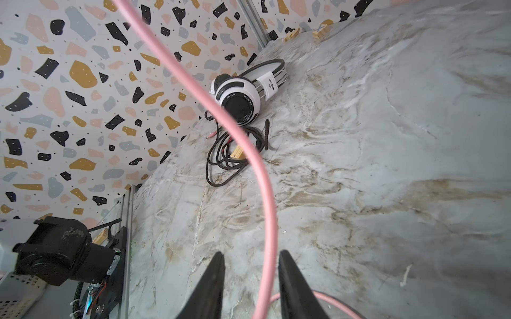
**how far do my fingers have to go to hit the white headphones, each way**
Left: 2.1 cm, then up: 3.7 cm, then forward: 30.3 cm

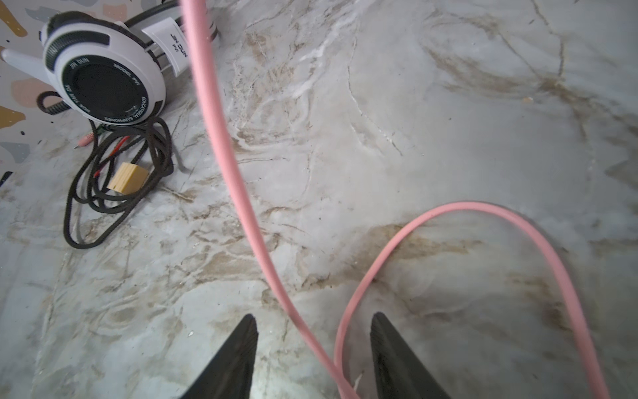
**how far do my fingers have to go to hit the white headphones, each way**
Left: 20.2 cm, then up: 9.9 cm, then forward: 18.7 cm

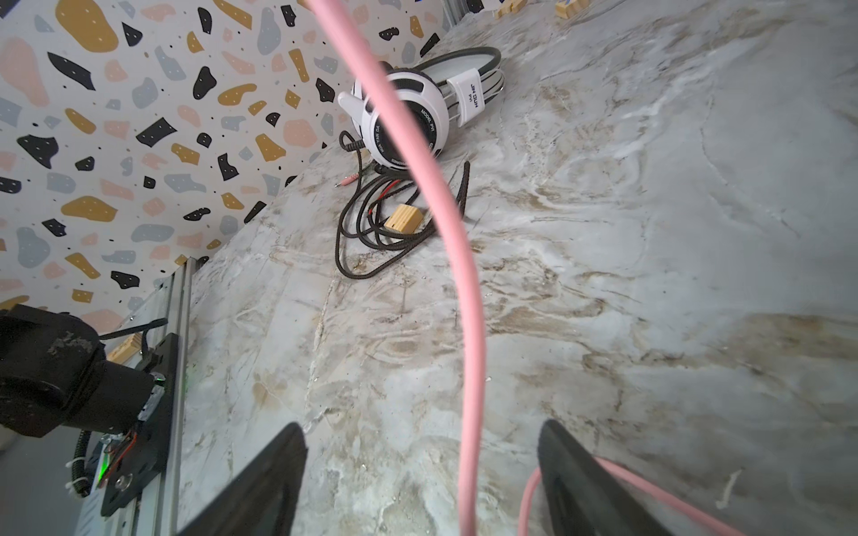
**how far do my fingers have to go to hit the white headphones, each way**
Right: 1.0 cm, then up: 10.4 cm, then forward: 29.1 cm

